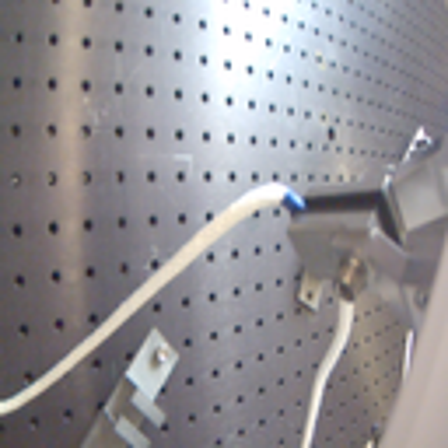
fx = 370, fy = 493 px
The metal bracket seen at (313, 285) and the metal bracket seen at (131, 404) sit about 21.0 centimeters from each other.
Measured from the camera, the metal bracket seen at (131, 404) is 23.8 centimeters away.
